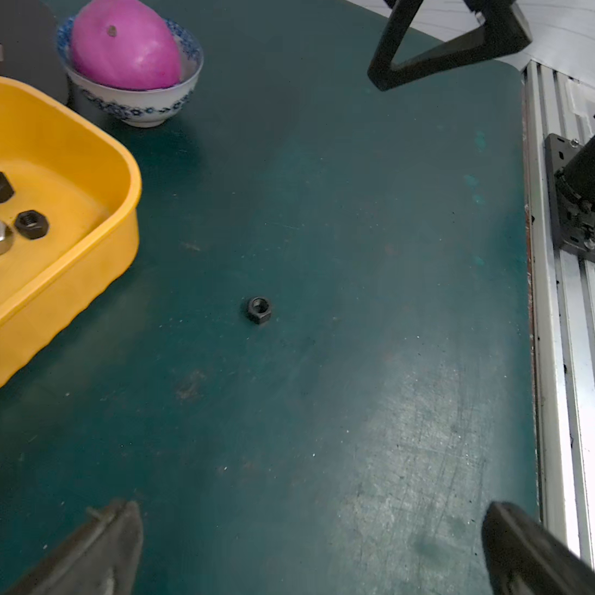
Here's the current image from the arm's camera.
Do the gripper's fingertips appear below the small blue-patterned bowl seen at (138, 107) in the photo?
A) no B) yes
B) yes
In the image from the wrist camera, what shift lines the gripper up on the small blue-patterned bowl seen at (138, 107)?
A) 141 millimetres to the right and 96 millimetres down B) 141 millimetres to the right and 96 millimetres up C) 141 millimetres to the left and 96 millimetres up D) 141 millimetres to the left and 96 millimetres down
C) 141 millimetres to the left and 96 millimetres up
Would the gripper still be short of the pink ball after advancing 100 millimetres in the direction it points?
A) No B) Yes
B) Yes
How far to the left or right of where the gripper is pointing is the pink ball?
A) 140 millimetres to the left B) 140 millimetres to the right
A) 140 millimetres to the left
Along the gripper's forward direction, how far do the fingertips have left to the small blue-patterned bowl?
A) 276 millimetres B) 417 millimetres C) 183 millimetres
A) 276 millimetres
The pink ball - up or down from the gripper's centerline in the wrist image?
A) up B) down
A) up
